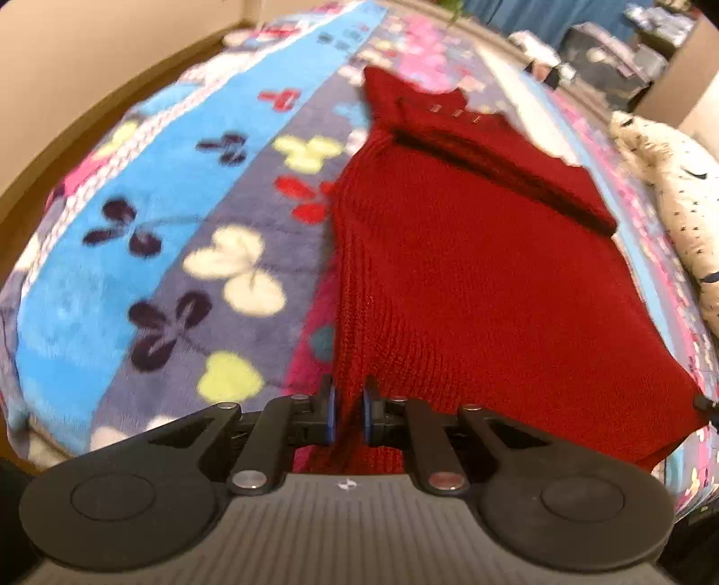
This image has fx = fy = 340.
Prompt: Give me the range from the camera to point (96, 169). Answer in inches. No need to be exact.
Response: approx. 9 in

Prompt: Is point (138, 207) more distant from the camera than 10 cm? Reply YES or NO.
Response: YES

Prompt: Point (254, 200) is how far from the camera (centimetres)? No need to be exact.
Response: approx. 26 cm

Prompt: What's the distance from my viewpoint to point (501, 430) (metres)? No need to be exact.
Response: approx. 0.08 m

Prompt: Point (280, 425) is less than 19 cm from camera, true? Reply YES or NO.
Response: YES

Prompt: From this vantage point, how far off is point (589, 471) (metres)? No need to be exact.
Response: approx. 0.05 m

